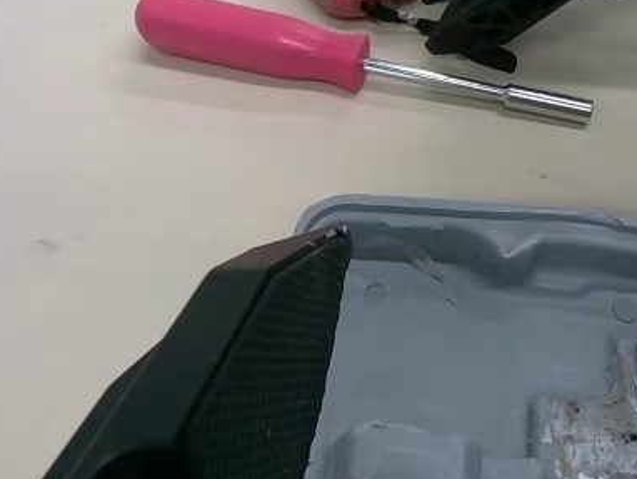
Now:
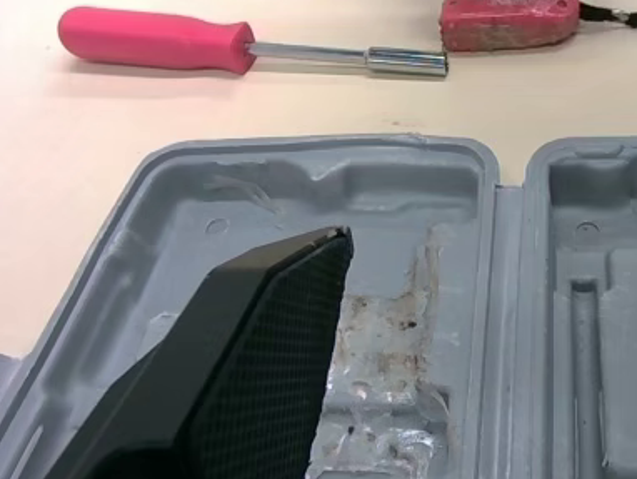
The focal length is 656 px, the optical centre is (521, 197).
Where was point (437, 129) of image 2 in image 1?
[591, 189]
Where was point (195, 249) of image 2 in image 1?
[363, 323]
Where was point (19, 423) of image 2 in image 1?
out of view
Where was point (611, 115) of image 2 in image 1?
out of view
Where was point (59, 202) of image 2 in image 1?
[165, 238]
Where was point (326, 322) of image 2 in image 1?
on the gripper
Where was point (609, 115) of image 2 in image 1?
out of view
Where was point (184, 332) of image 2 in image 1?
on the gripper
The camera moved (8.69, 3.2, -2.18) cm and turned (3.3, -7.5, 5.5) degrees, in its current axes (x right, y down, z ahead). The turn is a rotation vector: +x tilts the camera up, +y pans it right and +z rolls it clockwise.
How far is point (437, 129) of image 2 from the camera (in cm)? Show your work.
Match in image 1: (591, 189)
Lens distortion: small
With the camera's turn undone = (591, 189) rotated by (-3.3, 7.5, -5.5) degrees = (680, 216)
Shift in x = 680 - 437 = 243 px
Pixels from centre = 680 - 521 = 159 px
Depth = (focal length * move right - pixels from centre * move ahead) / shift = (656 * 8.69 - 159 * (-2.18)) / 243 = (5700.64 - (-346.62)) / 243 = 6047.26 / 243 = 24.9 cm
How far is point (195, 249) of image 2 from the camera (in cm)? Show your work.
Match in image 1: (363, 323)
Lens distortion: small
With the camera's turn undone = (363, 323) rotated by (-3.3, 7.5, -5.5) degrees = (464, 370)
Shift in x = 464 - 195 = 269 px
Pixels from centre = 464 - 521 = -57 px
Depth = (focal length * move right - pixels from centre * move ahead) / shift = (656 * 8.69 - (-57) * (-2.18)) / 269 = (5700.64 - 124.26) / 269 = 5576.38 / 269 = 20.7 cm
